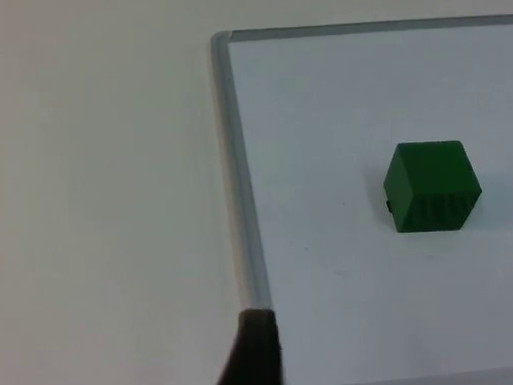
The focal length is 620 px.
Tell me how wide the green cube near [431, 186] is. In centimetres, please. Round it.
7 cm
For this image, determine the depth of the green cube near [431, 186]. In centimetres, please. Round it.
44 cm
